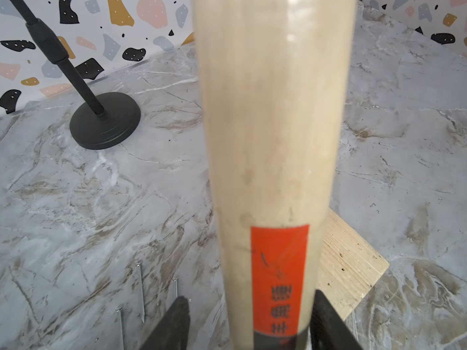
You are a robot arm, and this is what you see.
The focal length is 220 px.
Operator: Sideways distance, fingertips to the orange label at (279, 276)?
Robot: right 11 millimeters
